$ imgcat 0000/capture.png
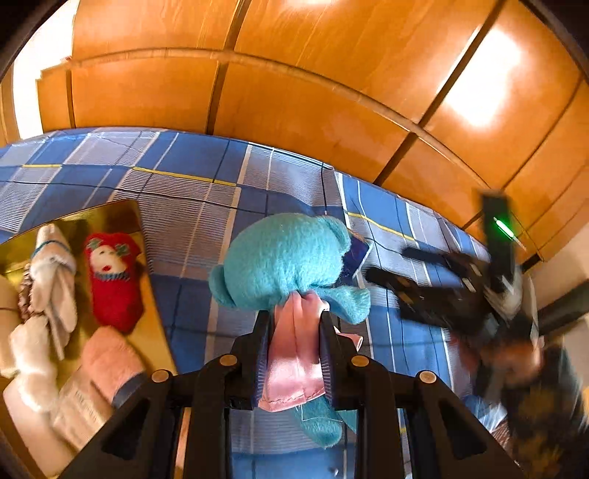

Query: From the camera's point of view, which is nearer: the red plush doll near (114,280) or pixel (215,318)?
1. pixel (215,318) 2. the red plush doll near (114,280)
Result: 2
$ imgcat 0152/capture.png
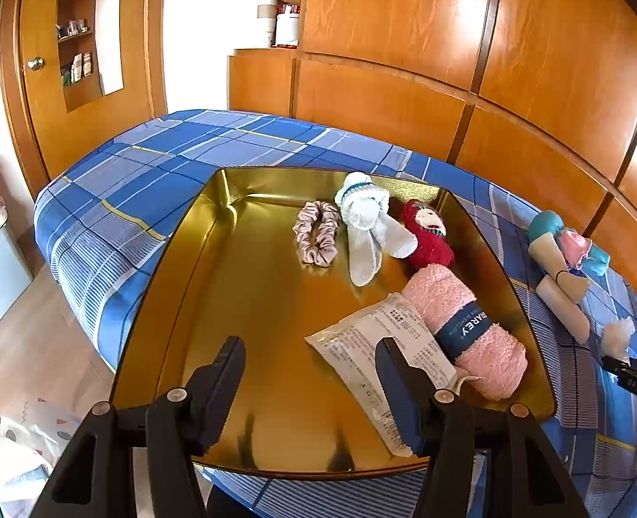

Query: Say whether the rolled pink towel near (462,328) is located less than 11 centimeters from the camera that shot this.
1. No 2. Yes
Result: 1
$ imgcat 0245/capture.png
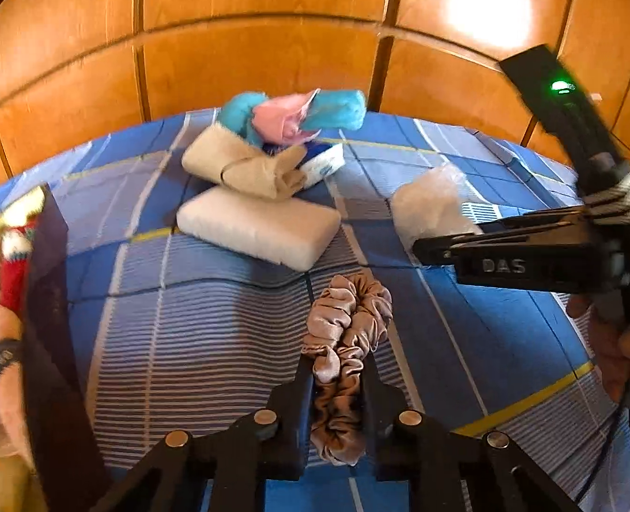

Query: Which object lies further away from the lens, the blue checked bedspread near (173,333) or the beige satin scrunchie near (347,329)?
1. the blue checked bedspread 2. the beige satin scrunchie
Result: 1
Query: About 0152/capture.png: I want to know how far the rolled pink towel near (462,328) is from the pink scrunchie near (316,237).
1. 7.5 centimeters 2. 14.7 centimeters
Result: 2
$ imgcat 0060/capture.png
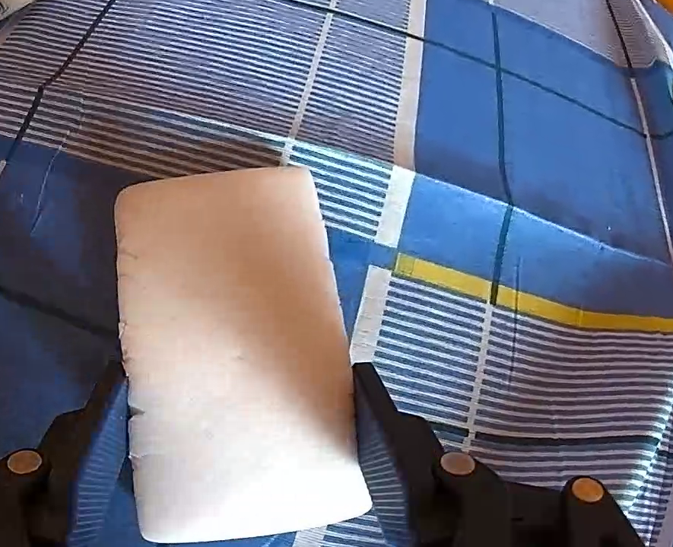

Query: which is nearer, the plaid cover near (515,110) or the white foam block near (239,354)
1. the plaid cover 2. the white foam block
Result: 2
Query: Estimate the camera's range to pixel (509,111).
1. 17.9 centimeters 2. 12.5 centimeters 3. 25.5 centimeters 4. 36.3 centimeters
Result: 1
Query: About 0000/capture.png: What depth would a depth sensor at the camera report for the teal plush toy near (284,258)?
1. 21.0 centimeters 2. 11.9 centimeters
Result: 2
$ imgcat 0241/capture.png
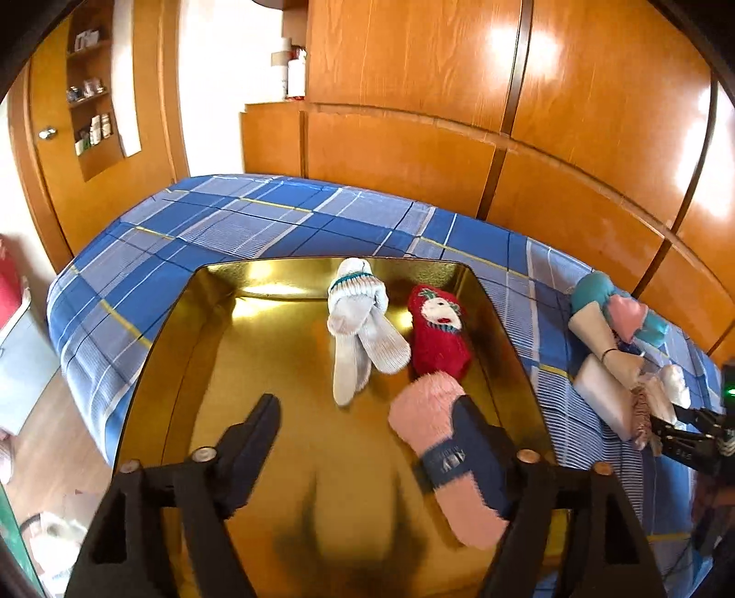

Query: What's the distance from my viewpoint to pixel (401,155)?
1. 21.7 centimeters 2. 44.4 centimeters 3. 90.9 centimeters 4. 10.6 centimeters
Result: 2
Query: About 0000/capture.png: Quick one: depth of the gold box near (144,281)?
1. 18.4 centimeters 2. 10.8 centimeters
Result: 1
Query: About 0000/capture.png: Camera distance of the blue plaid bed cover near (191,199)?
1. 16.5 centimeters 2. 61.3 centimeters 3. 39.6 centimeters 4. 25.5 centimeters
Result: 4
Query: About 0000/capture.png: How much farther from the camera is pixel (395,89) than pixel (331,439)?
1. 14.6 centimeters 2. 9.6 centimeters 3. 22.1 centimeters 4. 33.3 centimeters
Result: 1
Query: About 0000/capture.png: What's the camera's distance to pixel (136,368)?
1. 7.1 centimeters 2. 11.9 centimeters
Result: 2
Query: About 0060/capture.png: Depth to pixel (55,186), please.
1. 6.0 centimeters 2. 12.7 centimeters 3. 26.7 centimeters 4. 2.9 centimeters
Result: 2
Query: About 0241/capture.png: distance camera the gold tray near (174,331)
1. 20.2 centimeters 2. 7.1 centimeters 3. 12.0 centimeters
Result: 1
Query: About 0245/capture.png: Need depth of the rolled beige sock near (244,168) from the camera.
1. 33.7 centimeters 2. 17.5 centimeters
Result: 2
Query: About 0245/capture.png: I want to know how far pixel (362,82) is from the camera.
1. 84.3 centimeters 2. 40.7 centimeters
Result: 2
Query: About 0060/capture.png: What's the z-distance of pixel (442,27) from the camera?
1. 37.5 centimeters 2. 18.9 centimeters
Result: 2
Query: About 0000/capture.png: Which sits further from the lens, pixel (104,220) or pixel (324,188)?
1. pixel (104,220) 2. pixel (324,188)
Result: 2
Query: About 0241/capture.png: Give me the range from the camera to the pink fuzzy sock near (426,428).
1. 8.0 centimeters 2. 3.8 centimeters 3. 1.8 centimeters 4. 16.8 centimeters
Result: 4
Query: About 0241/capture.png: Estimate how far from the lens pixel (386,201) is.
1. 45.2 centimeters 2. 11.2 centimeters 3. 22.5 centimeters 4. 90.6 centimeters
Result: 1
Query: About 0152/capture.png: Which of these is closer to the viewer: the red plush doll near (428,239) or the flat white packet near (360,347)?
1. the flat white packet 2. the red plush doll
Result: 1
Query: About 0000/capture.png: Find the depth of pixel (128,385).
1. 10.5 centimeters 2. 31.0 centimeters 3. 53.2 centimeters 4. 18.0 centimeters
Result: 1
